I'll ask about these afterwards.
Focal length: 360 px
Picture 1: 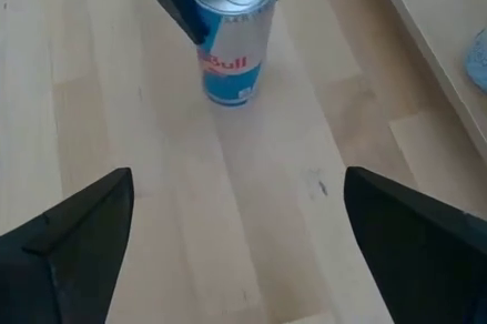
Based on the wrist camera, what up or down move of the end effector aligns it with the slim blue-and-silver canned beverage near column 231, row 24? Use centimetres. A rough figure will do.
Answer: Up 4 cm
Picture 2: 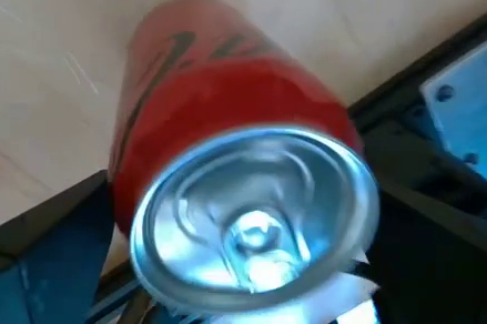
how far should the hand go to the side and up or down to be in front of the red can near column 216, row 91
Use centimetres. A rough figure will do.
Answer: Left 1 cm / up 4 cm
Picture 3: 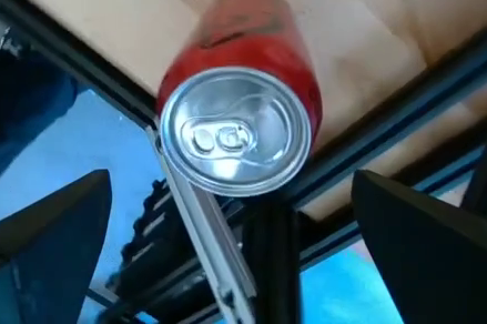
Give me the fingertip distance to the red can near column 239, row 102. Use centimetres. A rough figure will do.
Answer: 3 cm
